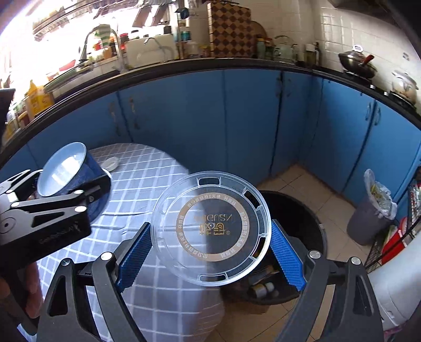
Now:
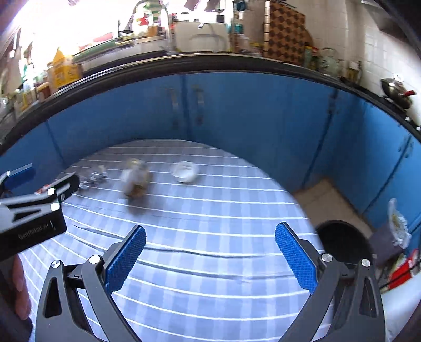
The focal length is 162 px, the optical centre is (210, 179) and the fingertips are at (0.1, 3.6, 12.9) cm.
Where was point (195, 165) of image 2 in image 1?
[119, 159]
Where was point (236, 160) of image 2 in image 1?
[150, 150]
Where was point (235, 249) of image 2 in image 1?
[125, 210]
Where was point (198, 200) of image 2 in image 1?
[115, 181]
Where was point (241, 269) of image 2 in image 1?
[125, 223]
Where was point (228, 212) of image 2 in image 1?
[128, 186]
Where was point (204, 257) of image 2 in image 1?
[104, 216]
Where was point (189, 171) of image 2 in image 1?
[113, 163]
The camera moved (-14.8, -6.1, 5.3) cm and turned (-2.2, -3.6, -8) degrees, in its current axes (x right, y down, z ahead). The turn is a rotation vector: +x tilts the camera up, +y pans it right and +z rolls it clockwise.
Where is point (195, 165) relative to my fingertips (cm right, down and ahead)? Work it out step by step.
In image 1: (119, 159)
Lens distortion: too large to triangulate
Depth ≈ 26.7 cm
Right of the camera = (x - centre x) × depth / focal length = (195 - 210) × 26.7 / 162 = -2.5 cm
Down from the camera = (y - centre y) × depth / focal length = (165 - 179) × 26.7 / 162 = -2.3 cm
Offset = (right, down, depth) - fingertips = (-2.5, -2.3, 26.7) - (0.1, 3.6, 12.9) = (-2.6, -5.9, 13.8) cm
Between the fingers? no
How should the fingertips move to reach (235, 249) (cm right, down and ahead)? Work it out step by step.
In image 1: (125, 210)
Lens distortion: too large to triangulate
Depth ≈ 17.3 cm
Right of the camera ≈ 2.9 cm
Down from the camera ≈ 8.1 cm
Offset = (right, down, depth) - fingertips = (2.9, 8.1, 17.3) - (0.1, 3.6, 12.9) = (2.8, 4.5, 4.4) cm
Between the fingers? no
